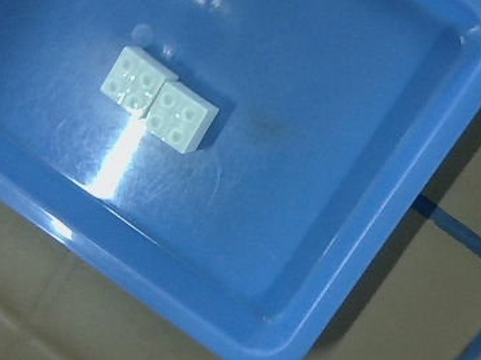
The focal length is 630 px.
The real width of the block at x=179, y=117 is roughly 36 millimetres.
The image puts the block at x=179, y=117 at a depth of 379 millimetres.
